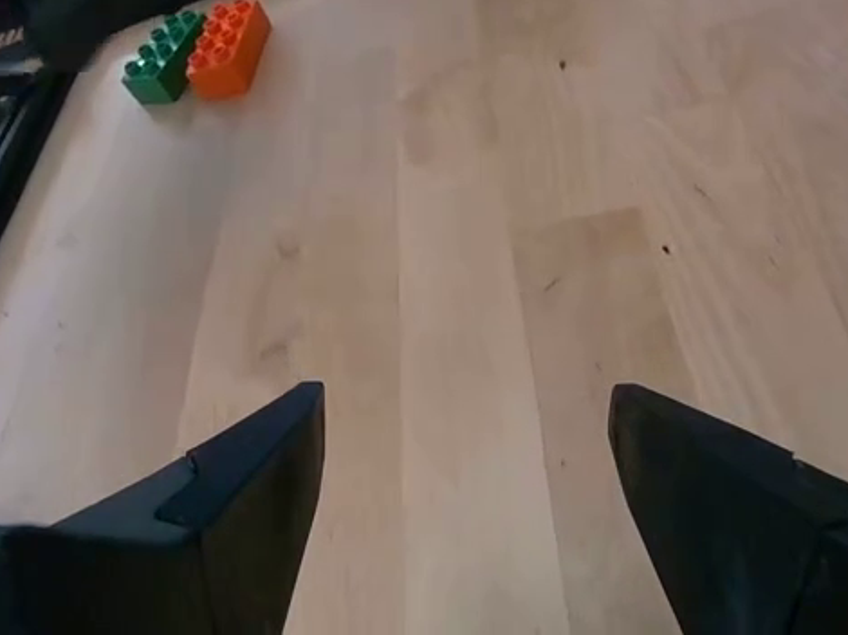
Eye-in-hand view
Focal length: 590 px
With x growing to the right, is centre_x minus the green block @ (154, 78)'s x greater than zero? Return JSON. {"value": "yes"}
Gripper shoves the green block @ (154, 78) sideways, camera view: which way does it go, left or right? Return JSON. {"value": "left"}
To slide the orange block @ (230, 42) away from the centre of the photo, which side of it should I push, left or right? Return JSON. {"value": "right"}
